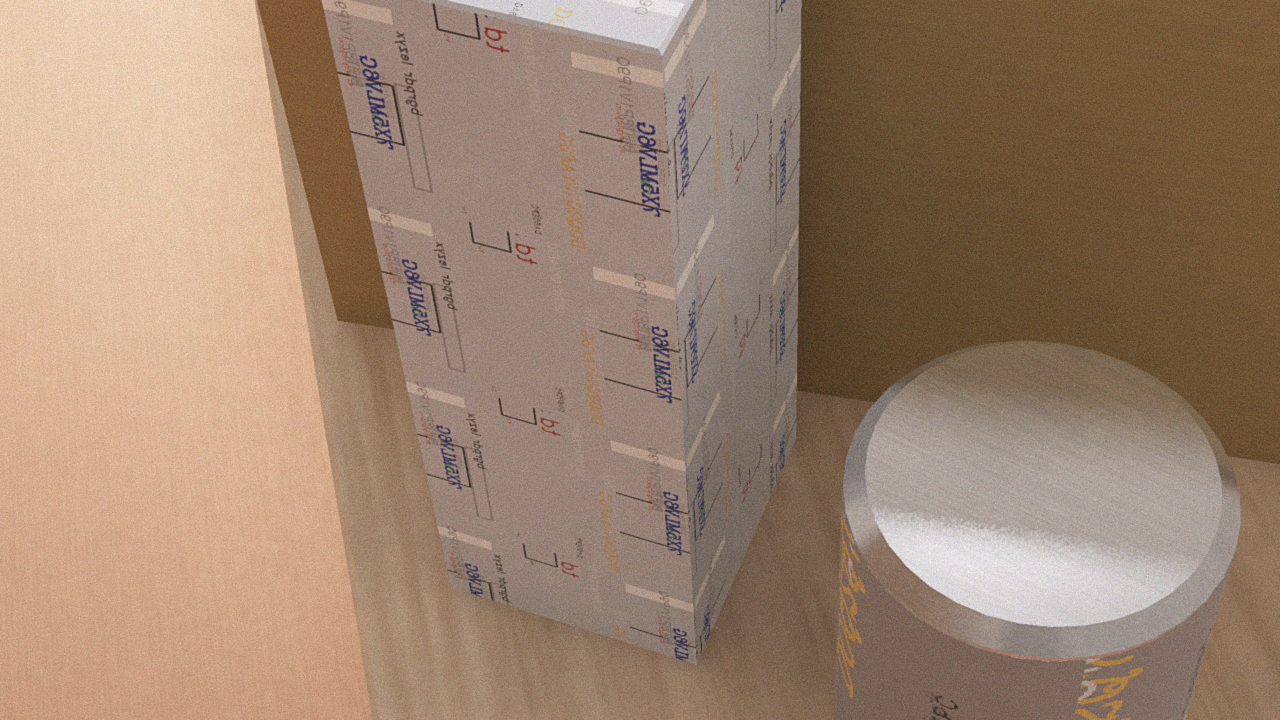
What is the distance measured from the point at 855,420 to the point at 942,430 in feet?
0.466

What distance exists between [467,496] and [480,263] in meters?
0.085

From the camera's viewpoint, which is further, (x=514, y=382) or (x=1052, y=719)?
(x=514, y=382)

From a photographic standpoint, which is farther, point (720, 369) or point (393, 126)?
point (720, 369)

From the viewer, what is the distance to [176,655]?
1.205 m

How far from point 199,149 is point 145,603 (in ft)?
1.293

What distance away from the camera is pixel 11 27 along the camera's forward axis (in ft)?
5.193

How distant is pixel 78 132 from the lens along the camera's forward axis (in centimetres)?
150.2

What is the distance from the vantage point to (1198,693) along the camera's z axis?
0.474 m

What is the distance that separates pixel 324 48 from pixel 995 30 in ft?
0.521

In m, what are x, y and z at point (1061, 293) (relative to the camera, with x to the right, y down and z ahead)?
(0.101, -0.016, 0.487)

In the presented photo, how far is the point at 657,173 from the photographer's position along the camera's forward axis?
360 mm

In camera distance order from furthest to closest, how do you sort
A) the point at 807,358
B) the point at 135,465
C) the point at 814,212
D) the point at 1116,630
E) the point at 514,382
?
1. the point at 135,465
2. the point at 807,358
3. the point at 814,212
4. the point at 514,382
5. the point at 1116,630

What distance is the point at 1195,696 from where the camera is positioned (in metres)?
0.474

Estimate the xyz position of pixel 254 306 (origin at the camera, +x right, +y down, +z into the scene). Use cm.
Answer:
(-26.2, -3.6, 138.1)

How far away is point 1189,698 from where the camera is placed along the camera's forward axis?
1.338 feet

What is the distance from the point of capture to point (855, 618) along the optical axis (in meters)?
0.396
